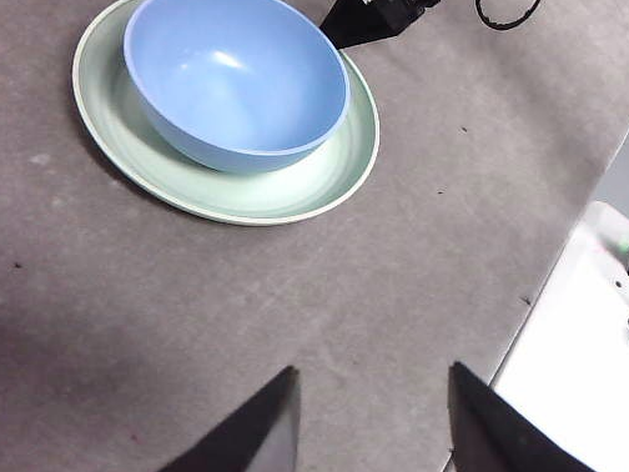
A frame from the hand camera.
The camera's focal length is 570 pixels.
From the camera's view, the hand is located, with respect to the green plate at (293, 194), on the right.
Toward the green plate at (293, 194), the blue bowl at (240, 81) must move in the image in this vertical direction: down.
The gripper lines up with the blue bowl at (240, 81) by moving to the left.
